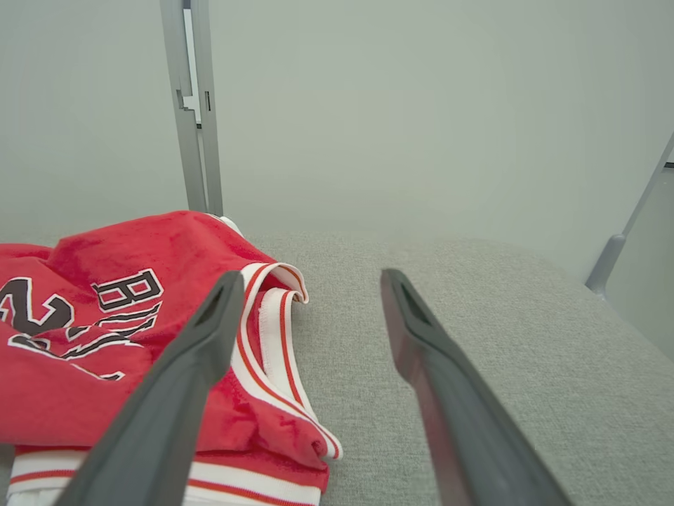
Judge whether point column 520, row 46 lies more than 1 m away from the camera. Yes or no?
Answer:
No.
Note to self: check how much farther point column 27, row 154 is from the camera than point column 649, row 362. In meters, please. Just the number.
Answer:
0.330
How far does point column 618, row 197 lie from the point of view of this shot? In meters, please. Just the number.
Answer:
0.842
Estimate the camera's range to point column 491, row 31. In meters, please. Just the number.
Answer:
0.642
